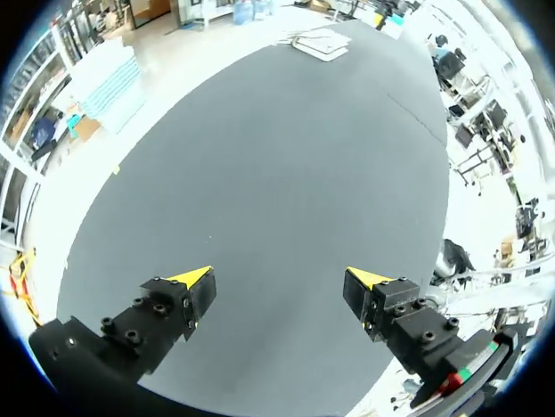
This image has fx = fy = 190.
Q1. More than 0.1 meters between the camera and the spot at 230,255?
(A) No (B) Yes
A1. B

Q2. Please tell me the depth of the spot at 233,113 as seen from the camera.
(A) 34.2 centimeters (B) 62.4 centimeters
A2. A

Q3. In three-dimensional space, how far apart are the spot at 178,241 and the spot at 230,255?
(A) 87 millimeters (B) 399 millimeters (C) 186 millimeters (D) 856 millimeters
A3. A

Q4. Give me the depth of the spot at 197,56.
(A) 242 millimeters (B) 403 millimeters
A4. B

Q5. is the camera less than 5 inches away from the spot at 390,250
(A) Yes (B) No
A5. B

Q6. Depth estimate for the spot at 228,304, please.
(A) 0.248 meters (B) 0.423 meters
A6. A

